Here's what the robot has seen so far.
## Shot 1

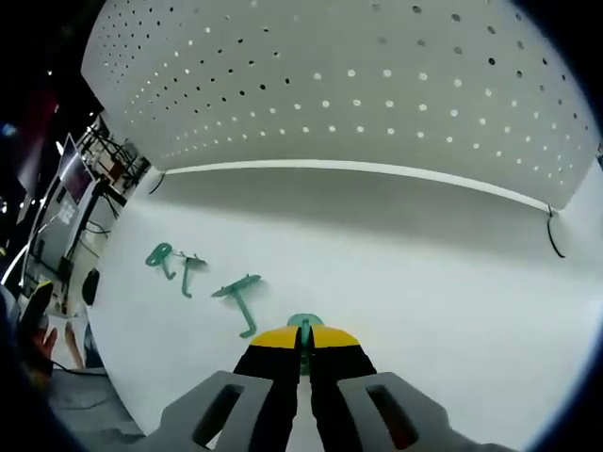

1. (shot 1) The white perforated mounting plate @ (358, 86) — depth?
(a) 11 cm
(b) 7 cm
a
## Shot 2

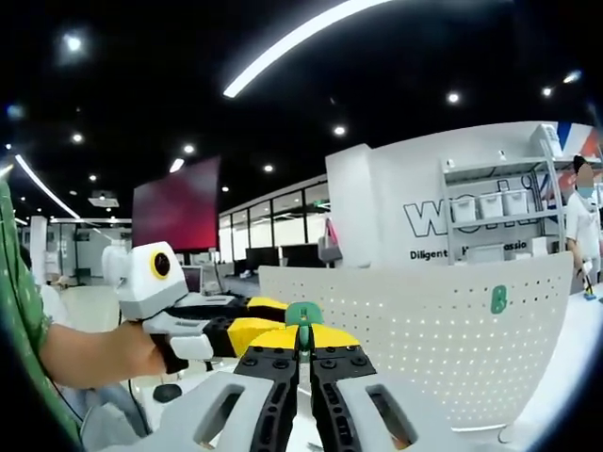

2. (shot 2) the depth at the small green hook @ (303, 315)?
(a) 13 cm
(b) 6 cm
a
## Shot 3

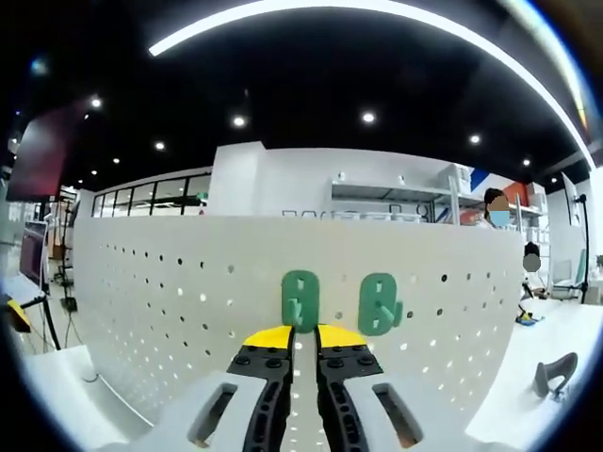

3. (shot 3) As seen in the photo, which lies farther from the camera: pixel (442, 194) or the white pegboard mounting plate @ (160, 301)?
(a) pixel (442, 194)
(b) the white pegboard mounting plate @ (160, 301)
a
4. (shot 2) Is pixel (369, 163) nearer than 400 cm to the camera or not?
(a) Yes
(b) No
a
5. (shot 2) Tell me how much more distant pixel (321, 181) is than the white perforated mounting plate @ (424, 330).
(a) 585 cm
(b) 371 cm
b
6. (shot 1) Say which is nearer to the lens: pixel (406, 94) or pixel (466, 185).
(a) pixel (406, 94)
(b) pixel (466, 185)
a
